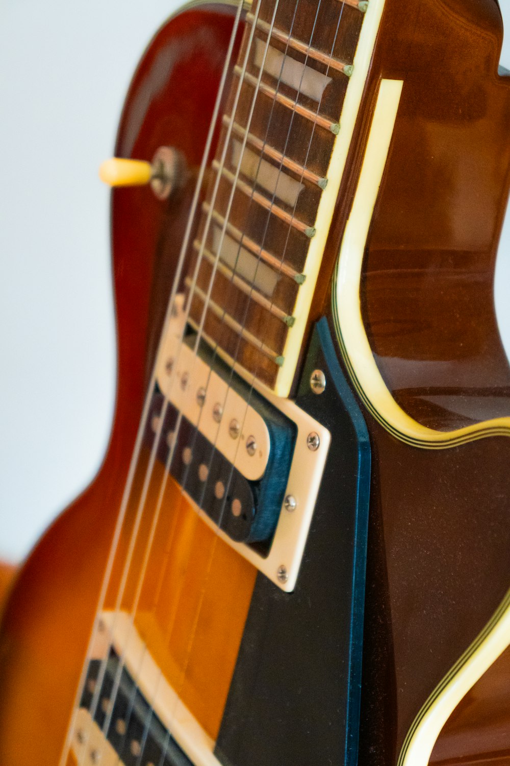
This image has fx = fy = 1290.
> Report the depth value at the humbucker pickup at pixel (x=236, y=452). (Unit: centimeters) A rough figure will do. Use a full sentence.
Looking through the camera, the humbucker pickup at pixel (x=236, y=452) is about 48cm away.
> I'm wondering whether the humbucker pickup at pixel (x=236, y=452) is less wide than 2.8cm. Reply YES or NO.
NO
> Check the length of the humbucker pickup at pixel (x=236, y=452). (Unit: centimeters) A rough figure will do. Use a full sentence.
The longest side of the humbucker pickup at pixel (x=236, y=452) is approximately 10cm.
